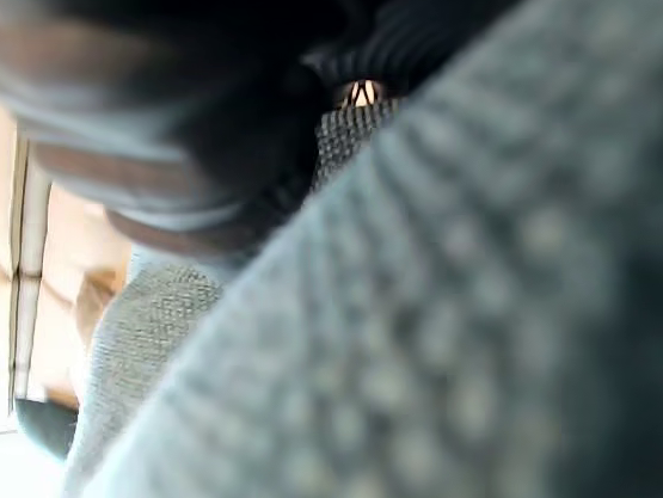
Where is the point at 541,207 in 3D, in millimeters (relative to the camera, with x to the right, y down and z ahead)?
(36, -7, 66)

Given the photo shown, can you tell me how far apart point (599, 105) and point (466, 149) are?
23mm

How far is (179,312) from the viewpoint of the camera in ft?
0.266

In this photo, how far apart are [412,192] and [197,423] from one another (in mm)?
68

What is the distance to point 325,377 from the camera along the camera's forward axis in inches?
2.71

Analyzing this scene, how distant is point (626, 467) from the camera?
0.147 ft

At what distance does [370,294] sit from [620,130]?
5.0 cm

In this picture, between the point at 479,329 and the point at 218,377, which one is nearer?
the point at 479,329

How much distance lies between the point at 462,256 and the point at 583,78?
0.041m

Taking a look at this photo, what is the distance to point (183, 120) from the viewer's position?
67 millimetres

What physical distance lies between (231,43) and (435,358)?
0.221 ft

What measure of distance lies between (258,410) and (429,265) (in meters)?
0.044

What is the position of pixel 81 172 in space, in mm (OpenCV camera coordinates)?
(-43, -13, 64)

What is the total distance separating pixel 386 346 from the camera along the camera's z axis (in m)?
0.067

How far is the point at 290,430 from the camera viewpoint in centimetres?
6.6

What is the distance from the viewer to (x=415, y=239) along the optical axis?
7.6 cm

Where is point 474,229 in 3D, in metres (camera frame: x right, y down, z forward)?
(0.026, -0.003, 0.070)

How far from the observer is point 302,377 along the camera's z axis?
7.1 cm

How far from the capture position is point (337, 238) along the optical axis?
8.3cm
